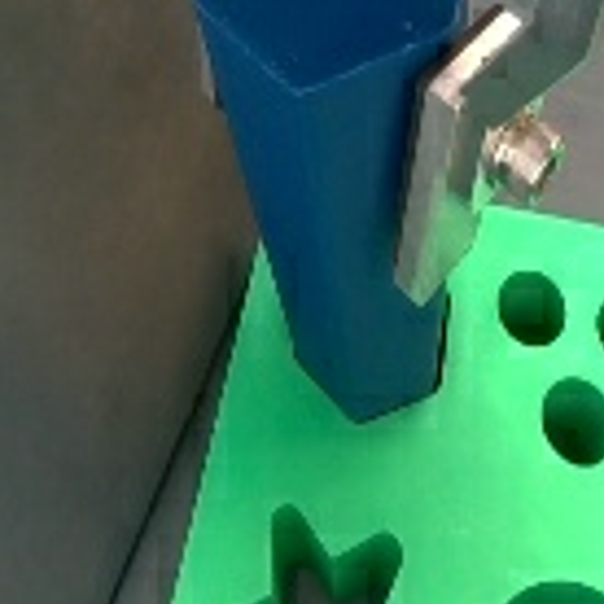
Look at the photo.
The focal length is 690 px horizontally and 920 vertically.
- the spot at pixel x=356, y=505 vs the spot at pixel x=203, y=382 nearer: the spot at pixel x=356, y=505
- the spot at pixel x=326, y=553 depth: 0.202 m
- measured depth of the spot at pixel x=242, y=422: 0.218 m
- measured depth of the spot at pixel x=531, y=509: 0.201 m
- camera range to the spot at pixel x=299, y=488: 0.208 m
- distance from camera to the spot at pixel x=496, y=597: 0.192 m
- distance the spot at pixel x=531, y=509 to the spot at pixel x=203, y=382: 0.133 m
